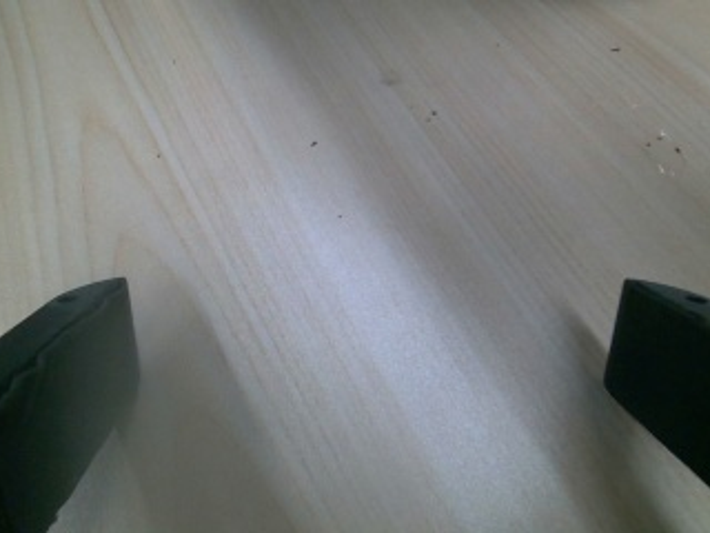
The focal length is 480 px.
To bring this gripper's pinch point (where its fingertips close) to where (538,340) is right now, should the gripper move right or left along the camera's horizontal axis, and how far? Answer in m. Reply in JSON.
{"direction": "right", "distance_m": 0.036}

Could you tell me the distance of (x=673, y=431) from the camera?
7.5 centimetres

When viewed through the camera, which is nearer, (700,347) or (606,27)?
(700,347)

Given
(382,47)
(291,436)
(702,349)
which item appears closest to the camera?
(702,349)

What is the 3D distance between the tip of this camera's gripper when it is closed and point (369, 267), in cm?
0.8

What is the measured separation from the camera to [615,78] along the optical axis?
0.455 feet

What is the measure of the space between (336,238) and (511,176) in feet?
0.154

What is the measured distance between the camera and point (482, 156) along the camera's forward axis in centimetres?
12.4

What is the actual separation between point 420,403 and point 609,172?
7.7 cm

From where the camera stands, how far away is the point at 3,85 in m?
0.129

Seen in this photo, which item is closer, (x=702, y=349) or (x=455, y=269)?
(x=702, y=349)

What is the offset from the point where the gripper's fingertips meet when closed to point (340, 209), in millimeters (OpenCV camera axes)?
(-6, -20, 2)

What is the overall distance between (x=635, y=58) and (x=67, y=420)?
0.540ft

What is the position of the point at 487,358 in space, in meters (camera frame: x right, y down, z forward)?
(0.027, 0.019, 0.100)

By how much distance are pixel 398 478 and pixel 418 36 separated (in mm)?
121

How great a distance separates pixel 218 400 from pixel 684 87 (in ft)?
0.483

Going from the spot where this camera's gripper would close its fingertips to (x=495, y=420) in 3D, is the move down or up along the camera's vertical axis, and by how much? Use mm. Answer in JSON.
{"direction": "down", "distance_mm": 23}

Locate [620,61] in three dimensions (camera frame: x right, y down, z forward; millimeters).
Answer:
(76, -59, 142)

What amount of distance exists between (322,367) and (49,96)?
107mm

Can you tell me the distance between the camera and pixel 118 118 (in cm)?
12.5

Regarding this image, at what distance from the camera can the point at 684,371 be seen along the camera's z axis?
0.073m

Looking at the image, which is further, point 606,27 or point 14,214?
point 606,27

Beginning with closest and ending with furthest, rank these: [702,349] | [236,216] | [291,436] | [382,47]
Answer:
[702,349], [291,436], [236,216], [382,47]

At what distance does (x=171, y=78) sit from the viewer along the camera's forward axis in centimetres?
13.2

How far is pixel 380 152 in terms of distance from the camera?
0.123 meters

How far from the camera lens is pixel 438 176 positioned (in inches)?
4.74

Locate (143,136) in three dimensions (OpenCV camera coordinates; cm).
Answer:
(-5.5, -3.4, 12.2)
